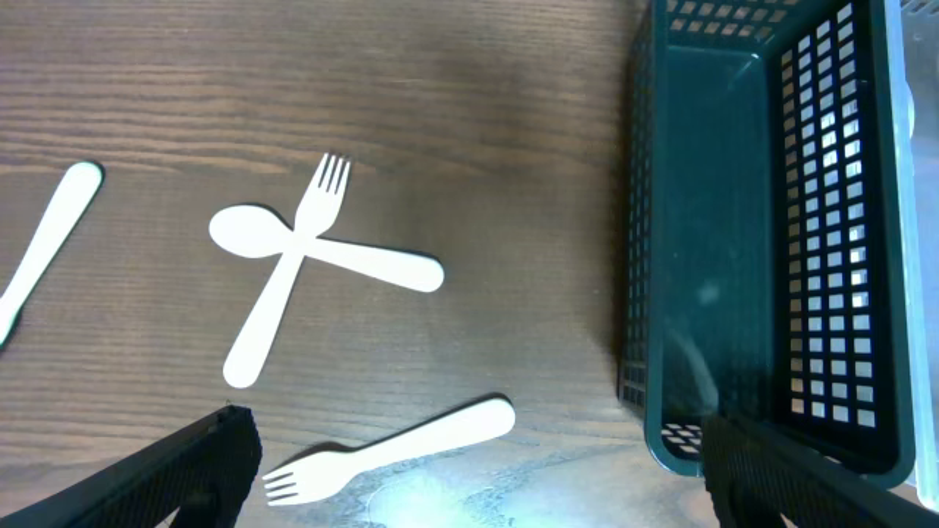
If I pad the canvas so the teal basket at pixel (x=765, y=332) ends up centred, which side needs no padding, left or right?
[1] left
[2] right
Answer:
[1] left
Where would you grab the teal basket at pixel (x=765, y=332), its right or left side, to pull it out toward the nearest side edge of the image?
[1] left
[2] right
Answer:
[2] right
